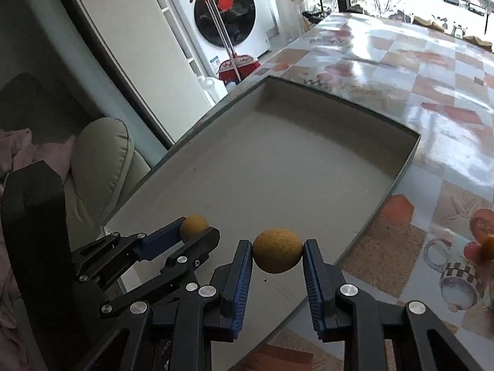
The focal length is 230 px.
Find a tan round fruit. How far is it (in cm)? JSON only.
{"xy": [276, 248], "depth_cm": 11.1}
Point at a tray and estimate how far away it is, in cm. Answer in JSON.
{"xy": [289, 155], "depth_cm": 24.2}
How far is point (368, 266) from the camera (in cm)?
16.8
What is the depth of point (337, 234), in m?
0.186
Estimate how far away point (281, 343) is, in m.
0.149
